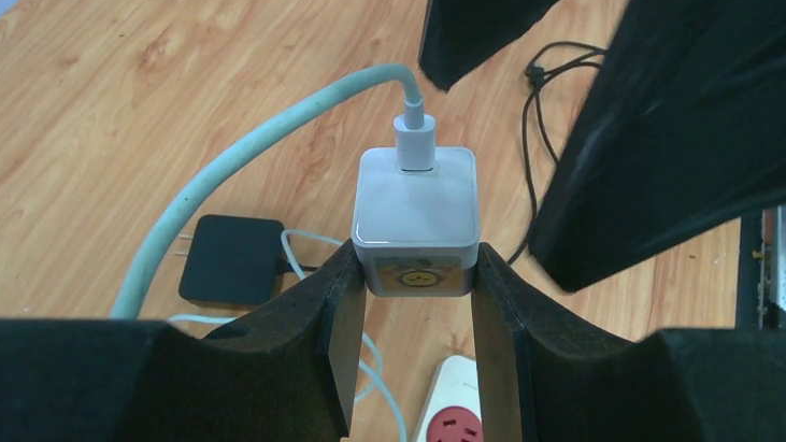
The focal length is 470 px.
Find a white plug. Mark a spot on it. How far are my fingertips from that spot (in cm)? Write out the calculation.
Where the fingertips would meet: pixel (422, 246), depth ≈ 14.9 cm
White plug: pixel (414, 237), depth ≈ 11.3 cm
Forward = object depth − fingertip depth = 11.3 − 14.9 = -3.6 cm
Right of the fingertips ≈ -0.2 cm
Down from the fingertips ≈ -0.7 cm
Distance = √(forward² + right² + down²) = √((-3.6)² + (-0.2)² + (-0.7)²) = 3.7 cm
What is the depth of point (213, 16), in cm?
45.5
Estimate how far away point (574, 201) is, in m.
0.062
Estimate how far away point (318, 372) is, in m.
0.074
